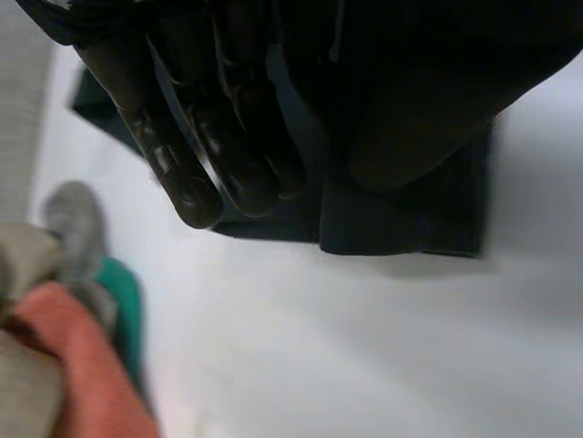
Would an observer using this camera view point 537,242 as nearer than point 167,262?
Yes

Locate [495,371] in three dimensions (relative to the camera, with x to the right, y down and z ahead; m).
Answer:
(0.094, 0.069, 0.164)

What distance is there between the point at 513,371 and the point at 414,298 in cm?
5.3

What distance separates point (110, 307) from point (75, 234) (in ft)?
0.36

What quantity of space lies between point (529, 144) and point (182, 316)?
0.28 metres

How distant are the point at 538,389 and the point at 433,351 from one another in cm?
4.5

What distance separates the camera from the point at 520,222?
0.543 ft

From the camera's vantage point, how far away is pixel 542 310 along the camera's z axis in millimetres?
158

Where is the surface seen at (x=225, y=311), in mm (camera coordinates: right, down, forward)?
(-51, 69, 274)

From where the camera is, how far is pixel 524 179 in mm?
167

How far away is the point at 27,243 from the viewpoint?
393 millimetres

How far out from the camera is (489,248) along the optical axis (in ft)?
0.56

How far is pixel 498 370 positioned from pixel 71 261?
1.238 ft

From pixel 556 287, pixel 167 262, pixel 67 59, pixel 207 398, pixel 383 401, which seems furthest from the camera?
pixel 67 59

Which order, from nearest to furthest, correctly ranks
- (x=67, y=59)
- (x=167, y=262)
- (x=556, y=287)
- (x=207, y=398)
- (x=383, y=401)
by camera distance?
(x=556, y=287)
(x=383, y=401)
(x=207, y=398)
(x=167, y=262)
(x=67, y=59)

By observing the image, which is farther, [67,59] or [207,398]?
[67,59]

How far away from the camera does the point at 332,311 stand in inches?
8.51

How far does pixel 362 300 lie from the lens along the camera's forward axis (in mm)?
205

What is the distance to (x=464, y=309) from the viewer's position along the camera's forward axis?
0.17 m

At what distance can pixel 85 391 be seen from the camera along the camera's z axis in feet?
0.98

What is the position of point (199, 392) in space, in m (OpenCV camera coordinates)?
(-0.074, 0.136, 0.283)

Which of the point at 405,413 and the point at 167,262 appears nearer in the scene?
the point at 405,413

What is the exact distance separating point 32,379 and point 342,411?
0.25 metres
